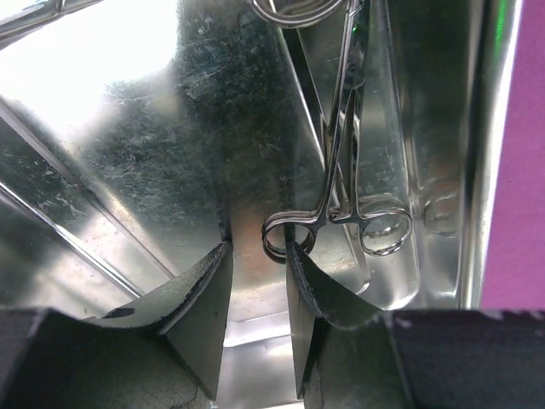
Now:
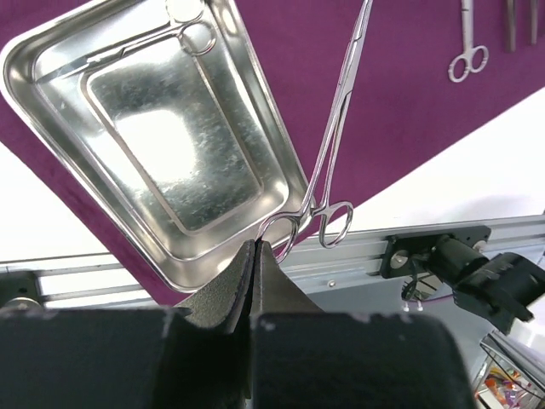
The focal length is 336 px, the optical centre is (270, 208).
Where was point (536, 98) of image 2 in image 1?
out of view
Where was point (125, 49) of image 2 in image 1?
out of view
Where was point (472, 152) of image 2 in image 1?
out of view
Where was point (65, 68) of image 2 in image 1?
out of view
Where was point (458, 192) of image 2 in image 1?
out of view
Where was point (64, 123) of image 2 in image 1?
out of view
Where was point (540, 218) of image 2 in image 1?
out of view
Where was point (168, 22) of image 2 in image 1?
out of view
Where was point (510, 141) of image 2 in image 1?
out of view
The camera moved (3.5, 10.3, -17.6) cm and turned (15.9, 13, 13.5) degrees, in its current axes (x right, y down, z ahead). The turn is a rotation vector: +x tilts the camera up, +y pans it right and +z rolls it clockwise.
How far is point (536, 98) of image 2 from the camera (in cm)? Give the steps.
Same point in image 1: out of view, so can't triangulate
Estimated depth ~ 44.0 cm
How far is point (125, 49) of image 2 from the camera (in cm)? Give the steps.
Same point in image 1: out of view, so can't triangulate
Estimated depth ~ 25.2 cm
